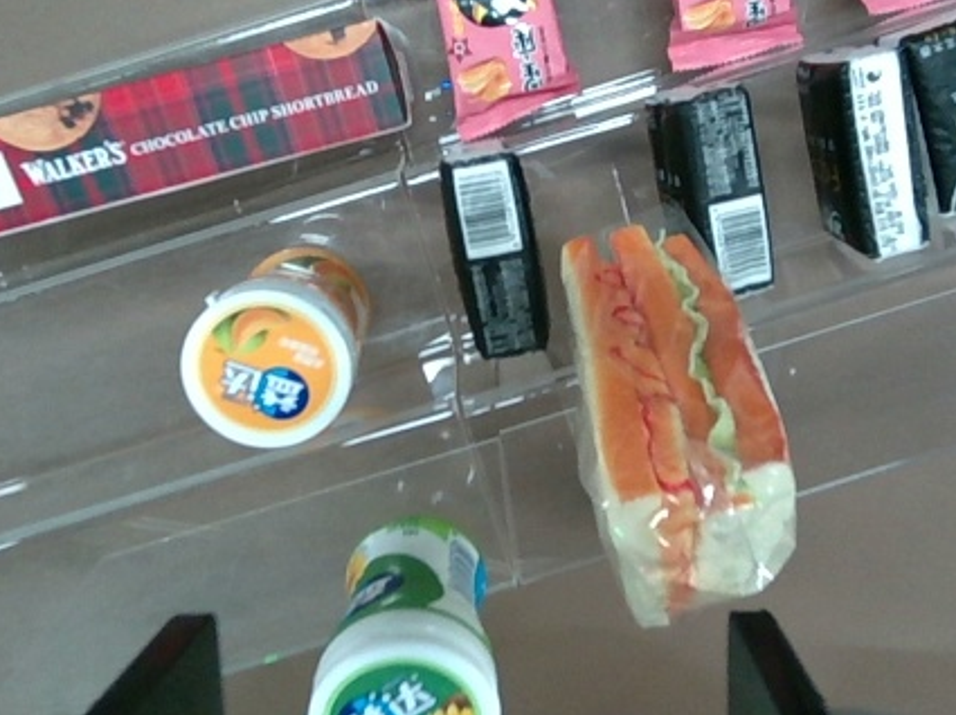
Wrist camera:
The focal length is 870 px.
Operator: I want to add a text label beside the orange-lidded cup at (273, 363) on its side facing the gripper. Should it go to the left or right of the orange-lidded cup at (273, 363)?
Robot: Right
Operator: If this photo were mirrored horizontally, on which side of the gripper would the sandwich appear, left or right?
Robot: Left
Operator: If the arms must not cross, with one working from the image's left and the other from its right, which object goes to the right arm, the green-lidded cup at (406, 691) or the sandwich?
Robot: The sandwich
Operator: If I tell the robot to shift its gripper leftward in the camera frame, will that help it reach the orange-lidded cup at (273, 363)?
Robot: Yes
